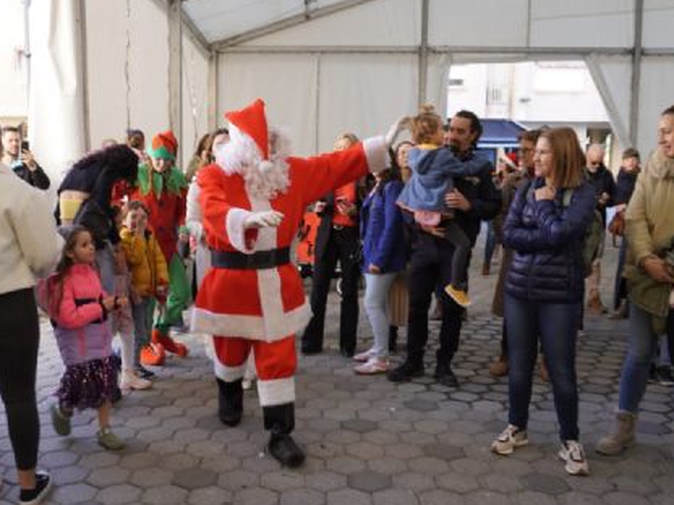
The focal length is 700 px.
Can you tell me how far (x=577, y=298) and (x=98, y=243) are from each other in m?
2.49

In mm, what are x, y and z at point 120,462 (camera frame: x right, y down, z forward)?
(-1064, 1033, 3376)

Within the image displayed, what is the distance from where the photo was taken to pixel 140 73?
669 centimetres

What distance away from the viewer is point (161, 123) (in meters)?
7.55

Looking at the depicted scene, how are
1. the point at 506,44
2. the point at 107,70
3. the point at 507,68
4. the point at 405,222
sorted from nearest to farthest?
the point at 405,222, the point at 107,70, the point at 506,44, the point at 507,68

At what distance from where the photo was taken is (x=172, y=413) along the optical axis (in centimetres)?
406

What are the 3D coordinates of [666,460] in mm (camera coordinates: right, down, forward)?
(1620, 1029, 3598)

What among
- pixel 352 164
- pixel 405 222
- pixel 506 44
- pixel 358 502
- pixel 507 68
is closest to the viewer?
pixel 358 502

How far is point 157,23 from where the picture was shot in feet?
24.2

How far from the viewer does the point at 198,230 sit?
156 inches

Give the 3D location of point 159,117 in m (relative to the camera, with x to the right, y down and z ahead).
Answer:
(-1.92, -1.46, 7.49)

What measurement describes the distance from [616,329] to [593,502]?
369 centimetres

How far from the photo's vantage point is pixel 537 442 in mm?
3765

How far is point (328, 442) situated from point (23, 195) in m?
2.01

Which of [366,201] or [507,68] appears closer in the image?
[366,201]

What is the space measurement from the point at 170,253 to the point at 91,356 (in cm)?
167

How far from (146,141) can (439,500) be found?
519 centimetres

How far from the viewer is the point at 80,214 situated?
148 inches

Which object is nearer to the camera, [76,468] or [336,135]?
[76,468]

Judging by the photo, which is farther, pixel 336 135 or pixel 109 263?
pixel 336 135

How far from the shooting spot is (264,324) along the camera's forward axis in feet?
11.2

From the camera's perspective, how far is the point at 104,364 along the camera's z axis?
351cm

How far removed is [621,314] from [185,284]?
4248 millimetres
